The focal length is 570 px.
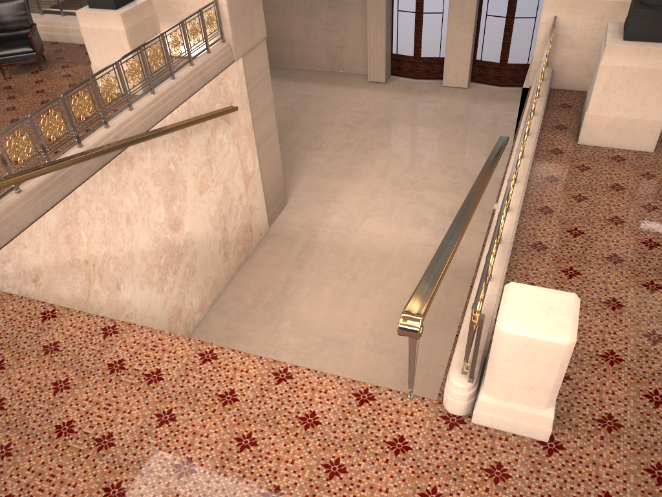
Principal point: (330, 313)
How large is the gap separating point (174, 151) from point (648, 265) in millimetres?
5408

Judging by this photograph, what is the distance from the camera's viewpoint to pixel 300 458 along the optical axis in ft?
10.9

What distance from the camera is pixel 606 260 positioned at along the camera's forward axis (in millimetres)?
4441

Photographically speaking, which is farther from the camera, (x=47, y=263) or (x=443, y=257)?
(x=47, y=263)

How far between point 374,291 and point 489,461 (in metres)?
5.70

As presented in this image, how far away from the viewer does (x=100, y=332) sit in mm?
4181

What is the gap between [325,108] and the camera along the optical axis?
13625 mm

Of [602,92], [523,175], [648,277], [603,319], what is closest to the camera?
[603,319]

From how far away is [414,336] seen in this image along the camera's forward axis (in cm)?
300

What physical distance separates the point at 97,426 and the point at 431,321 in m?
5.55

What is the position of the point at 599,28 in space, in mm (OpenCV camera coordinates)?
(2918, -3094, 6187)

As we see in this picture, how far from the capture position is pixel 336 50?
1488 centimetres

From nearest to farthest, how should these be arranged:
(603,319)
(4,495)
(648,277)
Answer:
(4,495) < (603,319) < (648,277)

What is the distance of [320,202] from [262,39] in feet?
10.0

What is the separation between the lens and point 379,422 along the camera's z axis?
347cm

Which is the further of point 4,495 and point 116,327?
point 116,327

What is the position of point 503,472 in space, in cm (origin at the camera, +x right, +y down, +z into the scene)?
(96, 89, 318)

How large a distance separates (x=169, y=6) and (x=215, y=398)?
6450mm

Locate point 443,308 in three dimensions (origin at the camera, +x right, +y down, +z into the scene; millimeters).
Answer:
(1663, -83, 8446)

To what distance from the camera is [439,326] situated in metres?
8.18

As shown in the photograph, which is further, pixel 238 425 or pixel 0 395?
pixel 0 395

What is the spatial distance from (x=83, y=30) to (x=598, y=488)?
738 cm

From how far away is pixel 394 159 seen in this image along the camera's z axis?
1169cm
